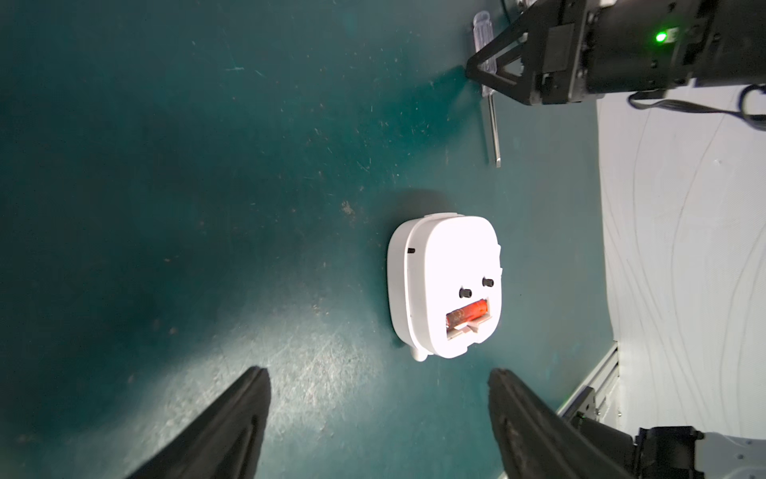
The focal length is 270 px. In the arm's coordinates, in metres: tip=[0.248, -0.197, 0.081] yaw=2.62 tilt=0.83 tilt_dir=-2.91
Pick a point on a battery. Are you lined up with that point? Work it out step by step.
Battery: pixel (468, 315)
Spot straight below the gripper: (301, 336)
Error right in the image ≈ 0.110 m
Error up in the image ≈ 0.002 m
Image right, in the arm's axes = (cos(yaw), sin(yaw)) = (cos(2.62), sin(2.62)) = (-0.867, 0.498)
Image up, in the arm's axes = (-sin(yaw), cos(yaw)) = (-0.498, -0.867)
Move = error right * image right + error up * image up = 0.110 * (-0.867, 0.498) + 0.002 * (-0.498, -0.867) = (-0.096, 0.053) m
New position = tip + move = (0.248, -0.197) + (-0.096, 0.053) = (0.152, -0.144) m
Length of the move = sqrt((-0.096)^2 + 0.053^2) = 0.110 m
Lined up (within 0.02 m)? 0.110 >= 0.02, so no
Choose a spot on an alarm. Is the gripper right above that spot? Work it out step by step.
Alarm: pixel (445, 286)
Spot straight below the gripper: (301, 336)
Error right in the image ≈ 0.083 m
Error up in the image ≈ 0.022 m
Image right, in the arm's axes = (cos(yaw), sin(yaw)) = (cos(2.62), sin(2.62)) = (-0.867, 0.498)
Image up, in the arm's axes = (-sin(yaw), cos(yaw)) = (-0.498, -0.867)
Move = error right * image right + error up * image up = 0.083 * (-0.867, 0.498) + 0.022 * (-0.498, -0.867) = (-0.083, 0.022) m
New position = tip + move = (0.248, -0.197) + (-0.083, 0.022) = (0.165, -0.175) m
Length of the move = sqrt((-0.083)^2 + 0.022^2) = 0.086 m
Lined up (within 0.02 m)? 0.086 >= 0.02, so no
